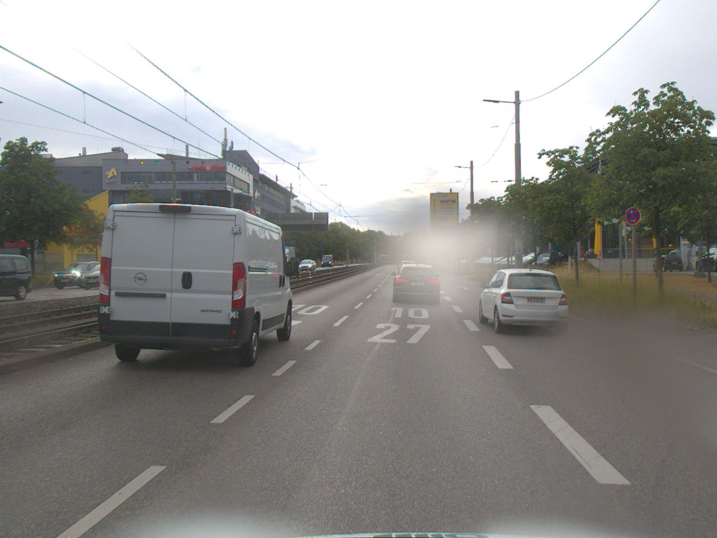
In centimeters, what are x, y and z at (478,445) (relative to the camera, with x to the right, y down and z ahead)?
(108, 151, 645)

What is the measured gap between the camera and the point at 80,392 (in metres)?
8.65

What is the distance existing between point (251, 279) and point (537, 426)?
14.6 ft

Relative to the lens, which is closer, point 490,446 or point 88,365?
point 490,446

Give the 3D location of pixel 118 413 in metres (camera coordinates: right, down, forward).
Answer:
(-2.43, 1.39, 7.47)

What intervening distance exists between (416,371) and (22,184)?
49.0 meters

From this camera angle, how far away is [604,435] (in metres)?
6.81

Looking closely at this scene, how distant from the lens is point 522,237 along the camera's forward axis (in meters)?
38.3

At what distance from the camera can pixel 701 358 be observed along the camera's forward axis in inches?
487

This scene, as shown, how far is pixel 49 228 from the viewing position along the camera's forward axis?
53.3 m

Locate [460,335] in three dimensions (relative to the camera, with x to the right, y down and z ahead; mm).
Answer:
(2283, 1405, 16059)

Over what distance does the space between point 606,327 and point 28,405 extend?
13.6 meters

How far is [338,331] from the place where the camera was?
16.3 meters

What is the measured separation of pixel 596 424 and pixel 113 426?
15.5 ft

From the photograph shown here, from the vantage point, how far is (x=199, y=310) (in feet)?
30.8

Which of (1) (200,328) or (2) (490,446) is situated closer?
(2) (490,446)

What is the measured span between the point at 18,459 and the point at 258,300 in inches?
208

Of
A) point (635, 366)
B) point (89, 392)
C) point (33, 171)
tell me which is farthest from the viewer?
point (33, 171)

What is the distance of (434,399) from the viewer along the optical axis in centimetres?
858

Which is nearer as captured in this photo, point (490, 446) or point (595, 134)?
point (490, 446)

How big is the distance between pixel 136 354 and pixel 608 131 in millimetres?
14470

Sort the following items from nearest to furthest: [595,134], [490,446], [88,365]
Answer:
[490,446], [88,365], [595,134]

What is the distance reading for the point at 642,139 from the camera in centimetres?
1898
